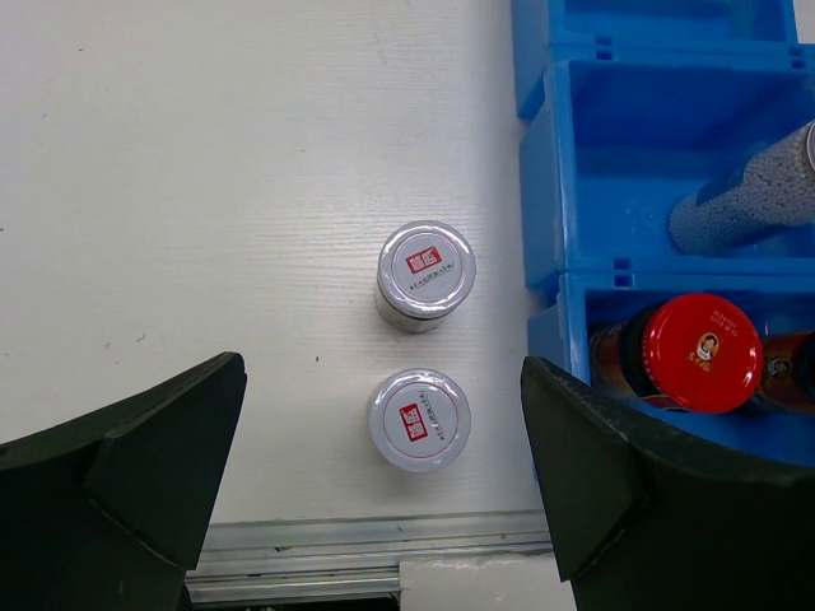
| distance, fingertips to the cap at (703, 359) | 0.207 m |
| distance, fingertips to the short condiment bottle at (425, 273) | 0.166 m |
